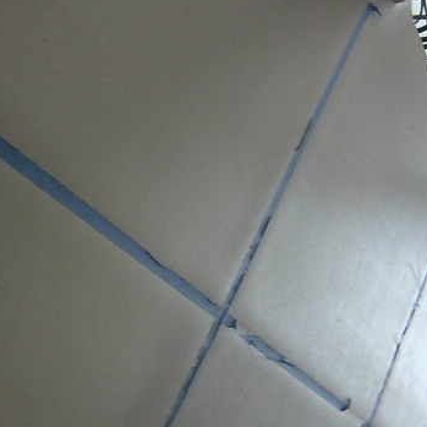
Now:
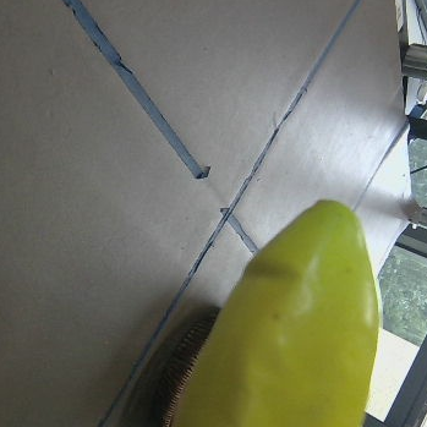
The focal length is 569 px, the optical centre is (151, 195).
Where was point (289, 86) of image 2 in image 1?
[404, 308]
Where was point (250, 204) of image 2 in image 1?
[384, 411]
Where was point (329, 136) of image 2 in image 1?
out of view
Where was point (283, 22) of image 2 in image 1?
[392, 269]
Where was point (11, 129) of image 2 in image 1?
out of view
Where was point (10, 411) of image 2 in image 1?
out of view
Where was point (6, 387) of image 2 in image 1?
out of view
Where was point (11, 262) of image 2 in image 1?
out of view
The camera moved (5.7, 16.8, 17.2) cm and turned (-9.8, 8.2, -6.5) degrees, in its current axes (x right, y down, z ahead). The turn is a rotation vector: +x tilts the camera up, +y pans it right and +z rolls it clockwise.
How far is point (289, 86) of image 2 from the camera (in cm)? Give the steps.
Same point in image 1: (404, 308)
Lens distortion: small
Without the rotation = (404, 308) rotated by (9.8, -8.2, 6.5) degrees = (300, 228)
Shift in y = 228 - 86 = 142 px
Pixels from centre = 228 - 195 = 33 px
Depth = (focal length * move down - pixels from centre * move ahead) / shift = (569 * 16.8 - 33 * 17.2) / 142 = (9559.2 - 567.6) / 142 = 8991.6 / 142 = 63.3 cm
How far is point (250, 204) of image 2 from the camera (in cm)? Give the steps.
Same point in image 1: (384, 411)
Lens distortion: small
Without the rotation = (384, 411) rotated by (9.8, -8.2, 6.5) degrees = (267, 317)
Shift in y = 317 - 204 = 113 px
Pixels from centre = 317 - 195 = 122 px
Depth = (focal length * move down - pixels from centre * move ahead) / shift = (569 * 16.8 - 122 * 17.2) / 113 = (9559.2 - 2098.4) / 113 = 7460.8 / 113 = 66.0 cm
